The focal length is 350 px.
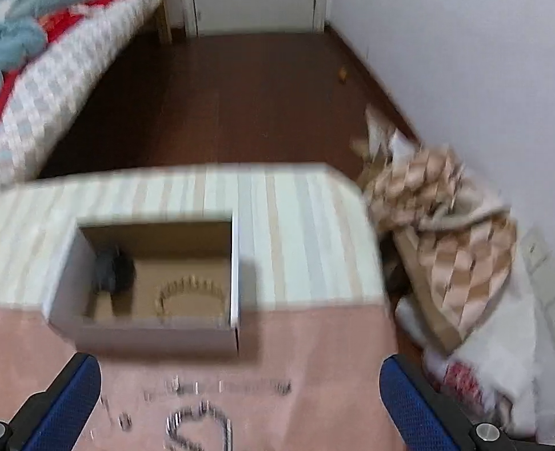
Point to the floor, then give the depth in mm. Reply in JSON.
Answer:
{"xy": [242, 98], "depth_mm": 1473}

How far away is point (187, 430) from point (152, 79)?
5.668 feet

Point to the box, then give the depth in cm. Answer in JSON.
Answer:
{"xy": [151, 332], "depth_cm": 28.3}

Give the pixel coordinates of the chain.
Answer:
[219,388]

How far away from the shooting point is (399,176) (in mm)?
750

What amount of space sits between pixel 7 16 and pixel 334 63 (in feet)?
6.237

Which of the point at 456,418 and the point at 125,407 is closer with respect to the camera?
the point at 456,418

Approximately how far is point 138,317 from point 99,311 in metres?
0.047

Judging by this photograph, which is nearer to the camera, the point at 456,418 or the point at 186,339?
the point at 456,418

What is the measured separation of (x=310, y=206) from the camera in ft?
1.458

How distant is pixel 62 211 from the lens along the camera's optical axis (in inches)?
16.97

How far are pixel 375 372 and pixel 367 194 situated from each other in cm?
55.2

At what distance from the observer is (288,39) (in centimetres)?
200.3

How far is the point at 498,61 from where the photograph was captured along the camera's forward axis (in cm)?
69.2

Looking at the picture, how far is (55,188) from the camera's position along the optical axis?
46.2cm

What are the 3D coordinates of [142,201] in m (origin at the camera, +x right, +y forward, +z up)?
(-0.179, 0.446, 0.034)

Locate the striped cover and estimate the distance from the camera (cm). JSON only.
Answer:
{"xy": [299, 241], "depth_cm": 41.2}

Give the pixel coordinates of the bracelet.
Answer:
(200, 438)

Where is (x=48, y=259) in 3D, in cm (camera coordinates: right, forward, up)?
(-28.9, 37.8, -3.8)

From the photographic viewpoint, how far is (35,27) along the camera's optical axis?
74.8 centimetres

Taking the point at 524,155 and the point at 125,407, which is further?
the point at 524,155

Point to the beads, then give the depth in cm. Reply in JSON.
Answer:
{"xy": [192, 294], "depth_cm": 35.9}

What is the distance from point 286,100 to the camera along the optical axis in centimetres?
147.9
